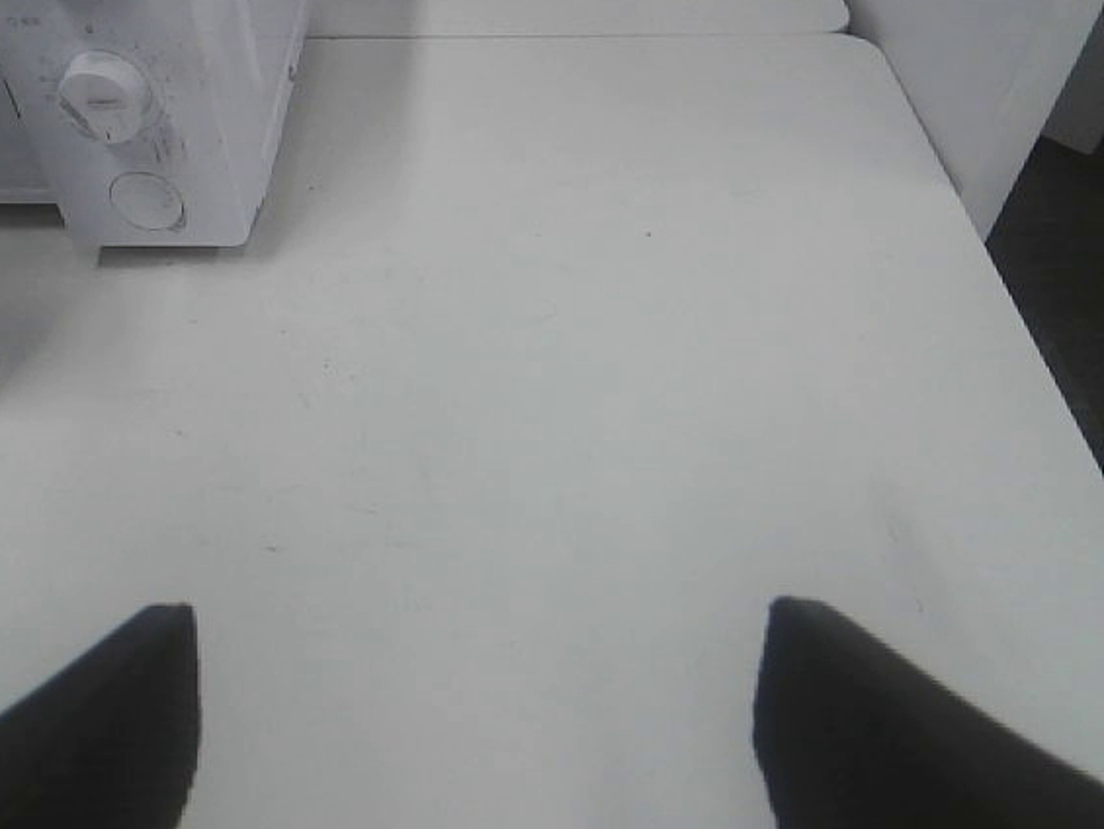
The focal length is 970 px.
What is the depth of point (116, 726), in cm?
9.4
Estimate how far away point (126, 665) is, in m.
0.098
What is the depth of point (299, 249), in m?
0.541
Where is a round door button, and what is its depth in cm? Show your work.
Position in the image: (147, 200)
Edge pixels: (112, 201), (182, 201)
Span in the image = 182 - 112 = 70 px
Actual span ≈ 3.5 cm
Depth = focal length * actual span / span in the image = 970 * 3.5 / 70 = 48.5 cm
